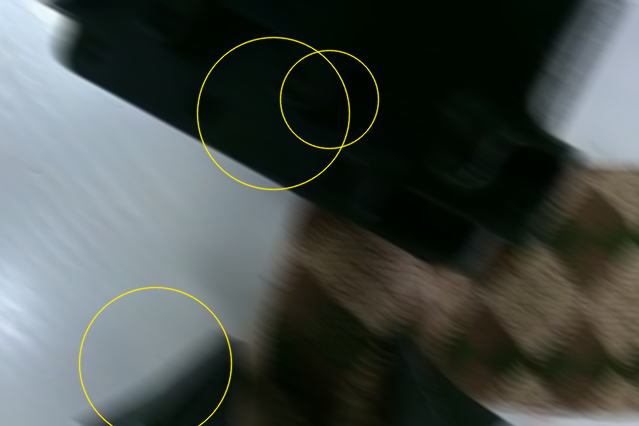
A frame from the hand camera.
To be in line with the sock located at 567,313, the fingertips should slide seven centimetres to the right.
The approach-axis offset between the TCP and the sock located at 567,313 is three centimetres.
